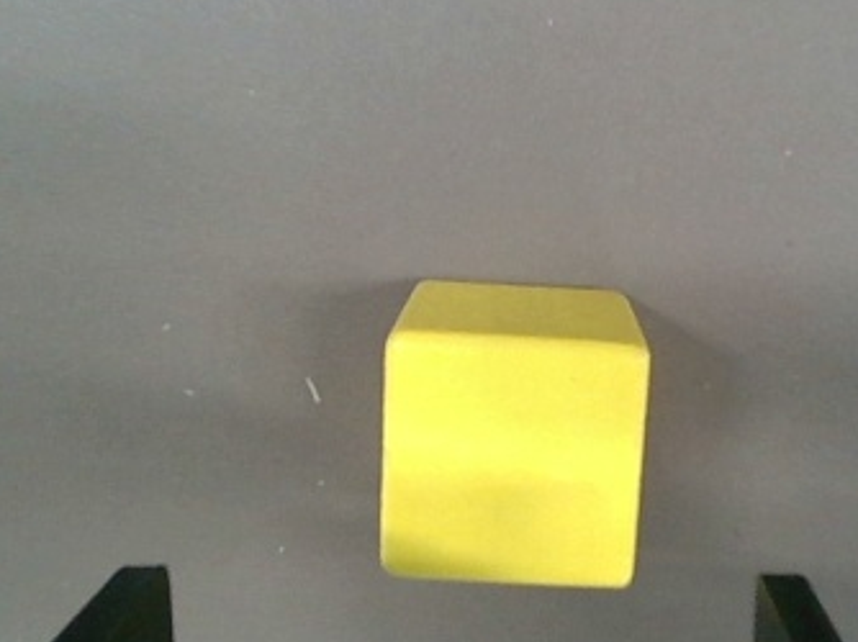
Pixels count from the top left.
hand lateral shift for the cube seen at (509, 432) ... right: 6 millimetres
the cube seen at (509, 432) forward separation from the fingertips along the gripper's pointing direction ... 24 millimetres
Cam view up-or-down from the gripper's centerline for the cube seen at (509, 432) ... up
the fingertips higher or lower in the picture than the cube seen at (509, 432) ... lower
